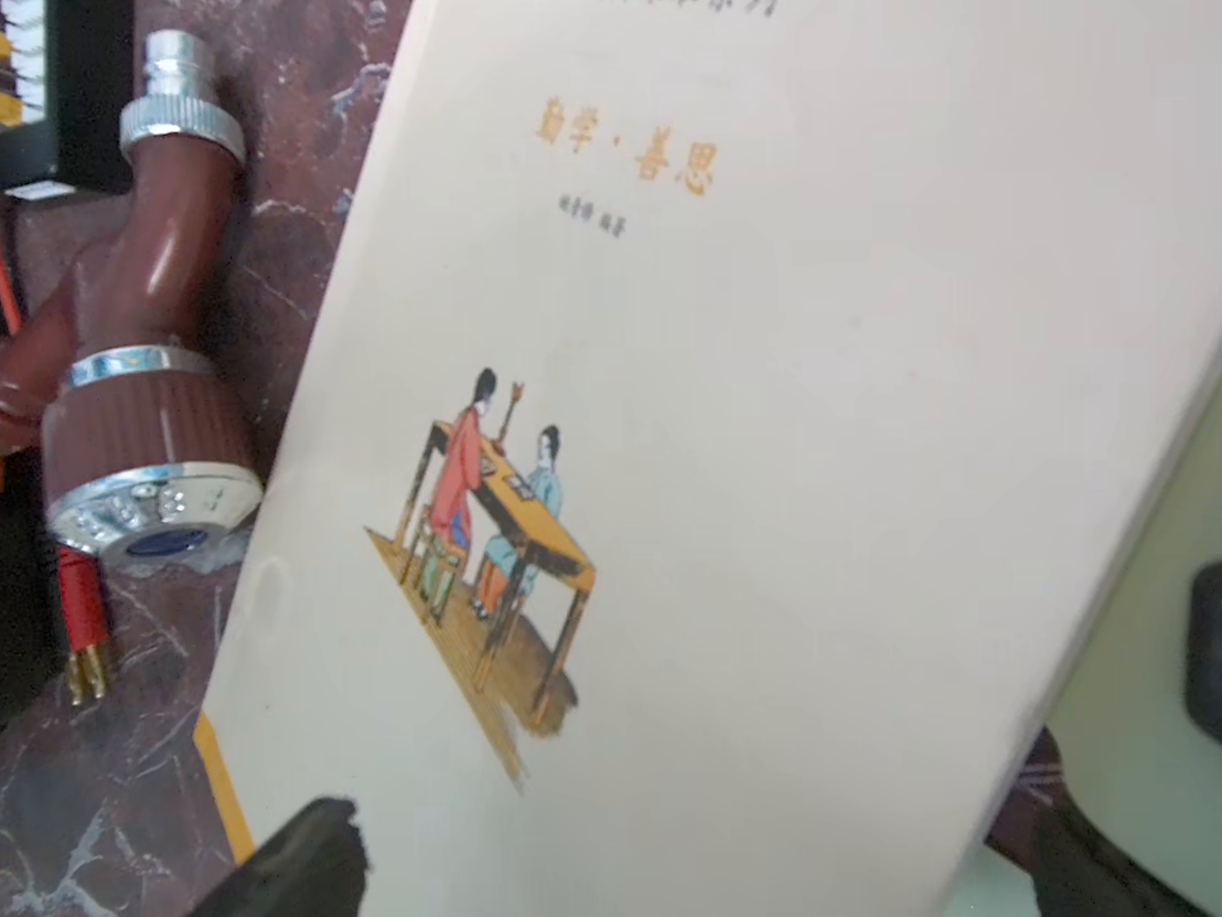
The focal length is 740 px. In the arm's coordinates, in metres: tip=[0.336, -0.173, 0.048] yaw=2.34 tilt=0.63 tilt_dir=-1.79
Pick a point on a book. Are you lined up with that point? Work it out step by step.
Book: pixel (890, 57)
Where the gripper would land if lowered vertically: (773, 725)
Gap right in the picture ≈ 0.025 m
Gap up in the picture ≈ 0.092 m
Picture right, in the arm's axes = (cos(yaw), sin(yaw)) = (cos(2.34), sin(2.34)) = (-0.696, 0.718)
Picture up, in the arm's axes = (-sin(yaw), cos(yaw)) = (-0.718, -0.696)
Move = gap right × picture right + gap up × picture up = 0.025 × (-0.696, 0.718) + 0.092 × (-0.718, -0.696) = (-0.083, -0.046) m
Goal = tip + move = (0.336, -0.173) + (-0.083, -0.046) = (0.253, -0.219) m
Distance to move = √((-0.083)² + (-0.046)²) = 0.095 m
Lined up (within 0.02 m)? 0.095 ≥ 0.02, so no
